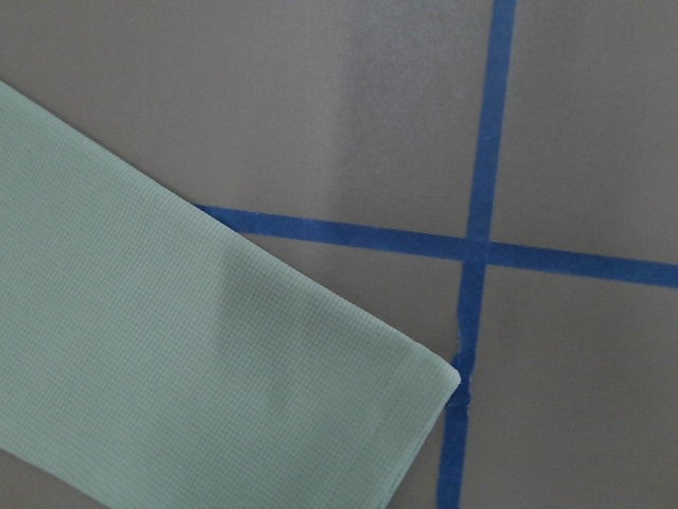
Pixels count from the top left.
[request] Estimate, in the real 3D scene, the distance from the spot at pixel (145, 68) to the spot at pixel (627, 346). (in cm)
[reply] 24.7cm.
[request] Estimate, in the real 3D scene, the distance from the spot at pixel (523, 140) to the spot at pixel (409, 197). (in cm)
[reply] 5.6cm.
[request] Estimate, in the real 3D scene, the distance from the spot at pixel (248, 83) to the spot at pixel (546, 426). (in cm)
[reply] 19.9cm.
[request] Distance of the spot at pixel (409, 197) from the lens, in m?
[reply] 0.216m.
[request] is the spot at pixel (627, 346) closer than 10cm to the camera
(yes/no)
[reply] No.
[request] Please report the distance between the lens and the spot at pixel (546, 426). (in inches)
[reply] 8.1in.
